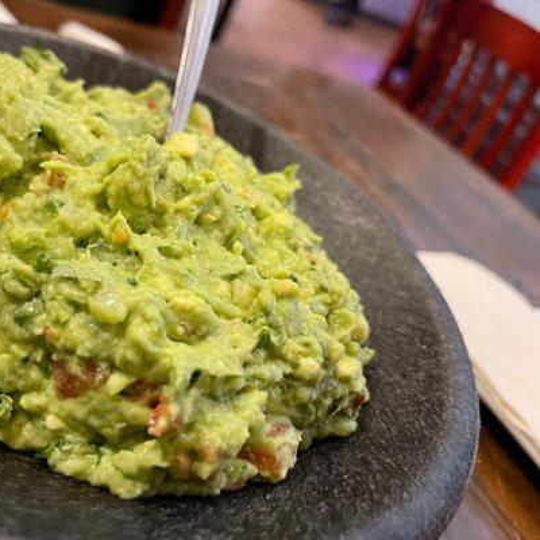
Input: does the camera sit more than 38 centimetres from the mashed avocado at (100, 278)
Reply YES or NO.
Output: NO.
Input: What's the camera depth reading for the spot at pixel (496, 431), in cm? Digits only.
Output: 35.8
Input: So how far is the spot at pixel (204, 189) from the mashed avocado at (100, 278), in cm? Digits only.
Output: 4.7
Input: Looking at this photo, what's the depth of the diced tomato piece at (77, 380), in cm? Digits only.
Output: 26.8
